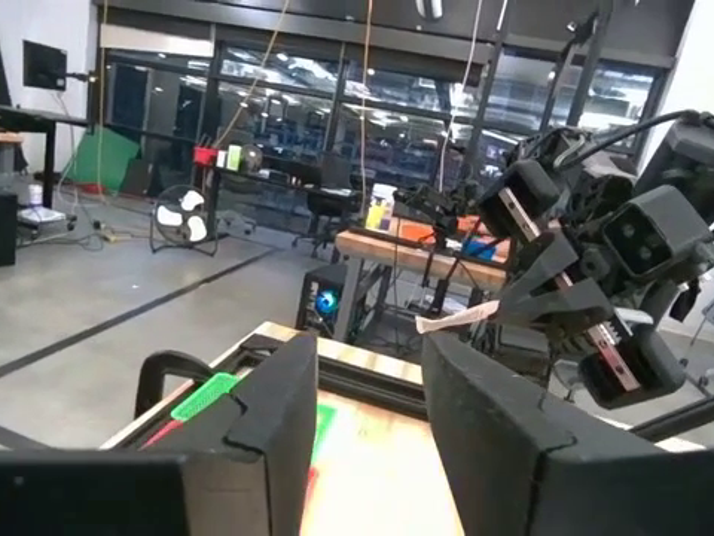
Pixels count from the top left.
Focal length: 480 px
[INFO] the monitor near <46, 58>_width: 31.0 cm.
